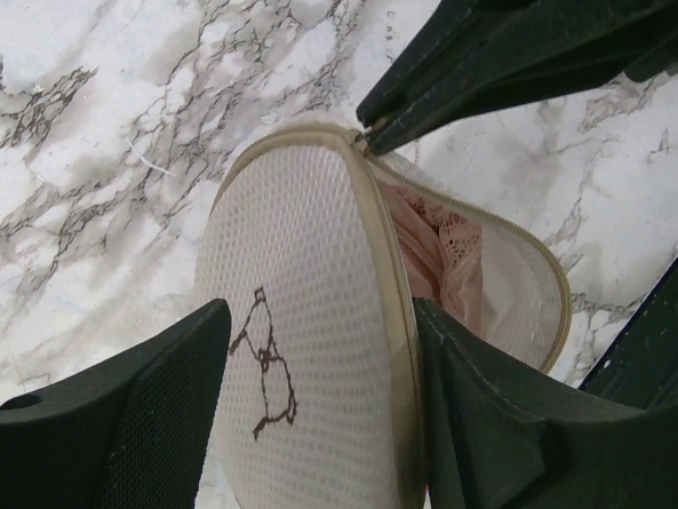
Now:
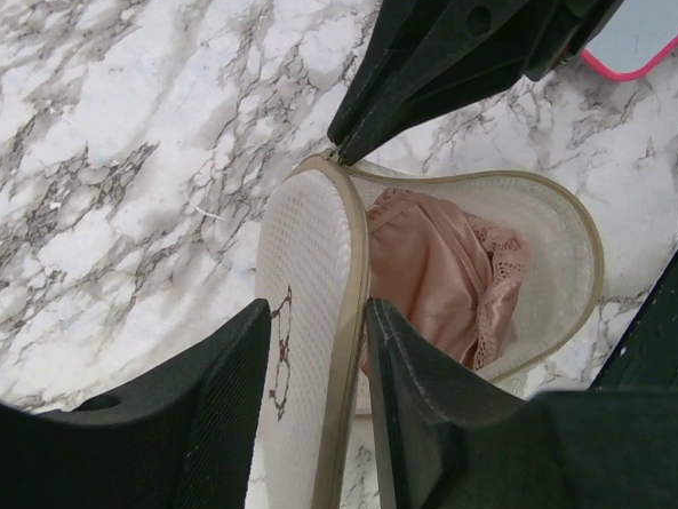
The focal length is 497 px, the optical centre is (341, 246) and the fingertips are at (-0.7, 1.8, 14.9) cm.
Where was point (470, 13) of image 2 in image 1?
out of view
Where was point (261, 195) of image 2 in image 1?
[221, 149]
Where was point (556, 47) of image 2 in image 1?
out of view
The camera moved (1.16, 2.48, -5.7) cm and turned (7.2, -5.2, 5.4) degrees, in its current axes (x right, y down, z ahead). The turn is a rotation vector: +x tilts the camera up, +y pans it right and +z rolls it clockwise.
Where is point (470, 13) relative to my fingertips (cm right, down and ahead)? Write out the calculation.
Match in image 1: out of view, so can't triangulate
Estimated depth ≈ 14.8 cm
Right of the camera = (x − centre x) × depth / focal length = (470 − 341) × 14.8 / 497 = 3.8 cm
Down from the camera = (y − centre y) × depth / focal length = (13 − 246) × 14.8 / 497 = -6.9 cm
From the fingertips = (right, down, depth) − fingertips = (3.8, -6.9, 14.8) − (-0.7, 1.8, 14.9) = (4.5, -8.7, -0.1) cm
Is that point where the fingertips would close? no
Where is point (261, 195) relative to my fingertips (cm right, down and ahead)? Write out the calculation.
Match in image 1: (221, 149)
Lens distortion: small
Without the rotation = (221, 149) rotated by (-7.2, 5.2, -5.4) degrees = (264, 223)
Shift in y = 223 − 195 = 28 px
Pixels from centre = 223 − 246 = -23 px
Depth = (focal length × move down − pixels from centre × move ahead) / shift = (497 × 2.48 − (-23) × (-5.7)) / 28 = (1232.56 − 131.1) / 28 = 1101.46 / 28 = 39.3 cm
Right of the camera = (x − centre x) × depth / focal length = (261 − 341) × 39.3 / 497 = -6.3 cm
Down from the camera = (y − centre y) × depth / focal length = (195 − 246) × 39.3 / 497 = -4.0 cm
From the fingertips = (right, down, depth) − fingertips = (-6.3, -4.0, 39.3) − (-0.7, 1.8, 14.9) = (-5.6, -5.8, 24.4) cm
Is that point where the fingertips would close? no
